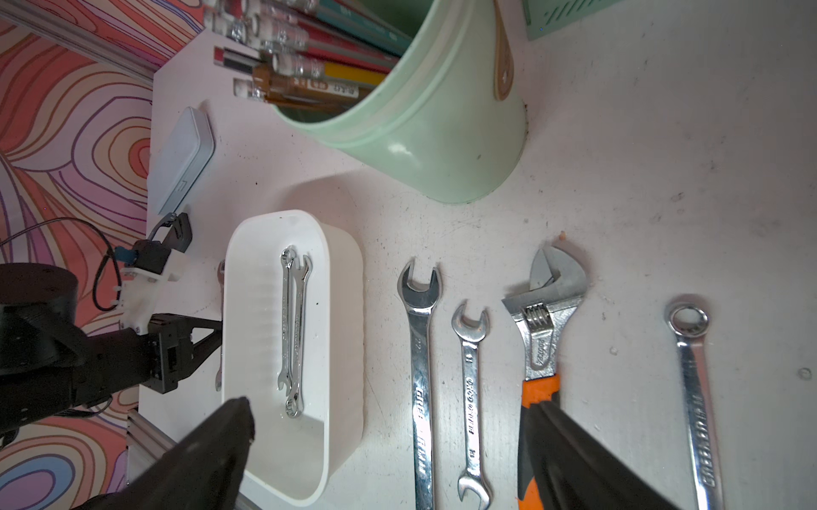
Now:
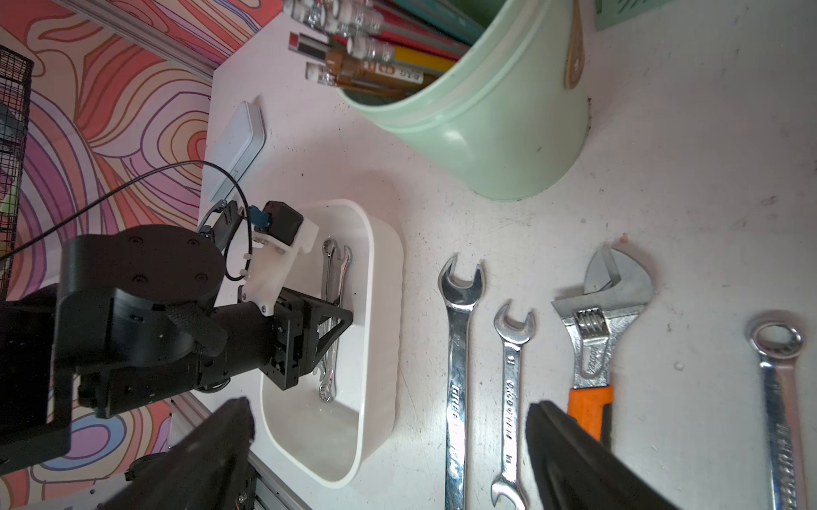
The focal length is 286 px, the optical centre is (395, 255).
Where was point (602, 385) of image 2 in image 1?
[550, 375]
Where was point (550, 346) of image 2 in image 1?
[503, 342]
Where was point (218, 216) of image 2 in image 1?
[168, 230]
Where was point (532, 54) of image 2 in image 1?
[457, 71]
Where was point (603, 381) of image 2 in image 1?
[550, 371]
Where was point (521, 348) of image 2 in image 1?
[478, 346]
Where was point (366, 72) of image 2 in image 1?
[298, 88]
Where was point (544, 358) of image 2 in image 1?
[499, 354]
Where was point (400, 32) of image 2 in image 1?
[328, 49]
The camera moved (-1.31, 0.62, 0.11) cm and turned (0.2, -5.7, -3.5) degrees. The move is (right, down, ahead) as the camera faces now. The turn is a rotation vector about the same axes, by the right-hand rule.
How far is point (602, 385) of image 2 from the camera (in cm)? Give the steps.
Same point in image 1: (550, 375)
Lens distortion: small
Without the rotation = (550, 375) rotated by (-0.2, 5.7, 3.5) degrees = (581, 394)
Parallax in x = 581 − 602 = -21 px
Pixels from centre = 581 − 395 = 186 px
Depth = (focal length × move right − pixels from centre × move ahead) / parallax = (286 × (-1.31) − 186 × 0.11) / (-21) = (-374.66 − 20.46) / (-21) = -395.12 / (-21) = 18.8 cm
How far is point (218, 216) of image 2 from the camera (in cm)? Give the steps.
Same point in image 1: (168, 230)
Lens distortion: small
Without the rotation = (168, 230) rotated by (-0.2, 5.7, 3.5) degrees = (213, 221)
Parallax in x = 213 − 218 = -5 px, too small to triangulate
Depth by eye ≈ 57.7 cm
